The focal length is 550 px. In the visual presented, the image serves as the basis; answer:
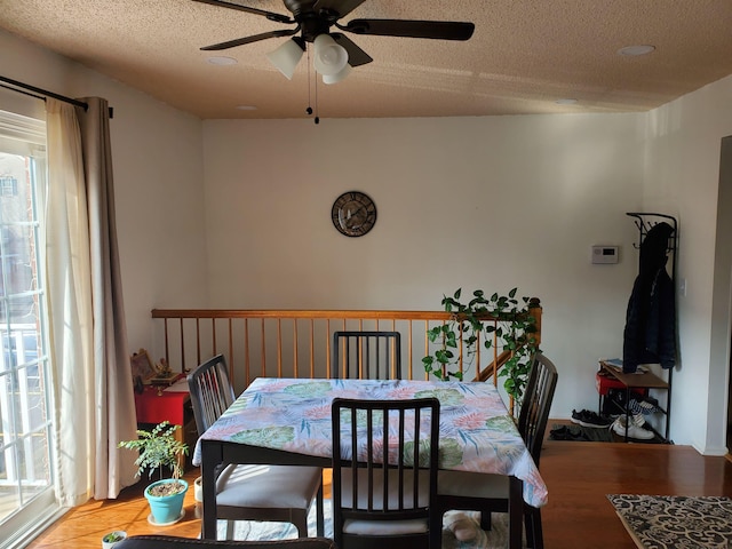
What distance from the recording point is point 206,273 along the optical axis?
535cm

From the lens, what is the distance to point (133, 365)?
12.0ft

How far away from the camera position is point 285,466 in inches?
93.5

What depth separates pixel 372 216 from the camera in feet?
17.1

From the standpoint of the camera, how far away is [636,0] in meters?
2.37

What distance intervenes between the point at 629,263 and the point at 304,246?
3011mm

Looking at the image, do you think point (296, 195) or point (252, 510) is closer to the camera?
point (252, 510)

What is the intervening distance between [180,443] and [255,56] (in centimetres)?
225

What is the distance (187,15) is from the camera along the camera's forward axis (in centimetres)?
253

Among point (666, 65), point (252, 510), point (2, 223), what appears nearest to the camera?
point (252, 510)

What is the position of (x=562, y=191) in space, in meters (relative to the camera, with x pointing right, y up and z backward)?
(1.79, 0.76, -5.06)

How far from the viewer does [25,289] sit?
2.95 metres

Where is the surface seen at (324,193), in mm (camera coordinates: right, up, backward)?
(-395, 762, -5234)

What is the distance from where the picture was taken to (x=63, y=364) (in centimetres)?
309

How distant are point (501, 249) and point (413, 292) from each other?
2.99ft

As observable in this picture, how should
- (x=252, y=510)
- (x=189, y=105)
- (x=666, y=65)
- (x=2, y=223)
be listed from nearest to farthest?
(x=252, y=510)
(x=2, y=223)
(x=666, y=65)
(x=189, y=105)

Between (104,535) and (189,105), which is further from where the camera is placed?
(189,105)

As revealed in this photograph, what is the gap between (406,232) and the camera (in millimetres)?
5207

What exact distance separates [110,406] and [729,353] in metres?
4.06

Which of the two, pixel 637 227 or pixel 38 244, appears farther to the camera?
pixel 637 227

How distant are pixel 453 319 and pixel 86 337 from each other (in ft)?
7.56

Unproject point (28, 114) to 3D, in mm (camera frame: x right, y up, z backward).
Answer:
(-1738, 820, -2848)

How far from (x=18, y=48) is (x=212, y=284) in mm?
2876
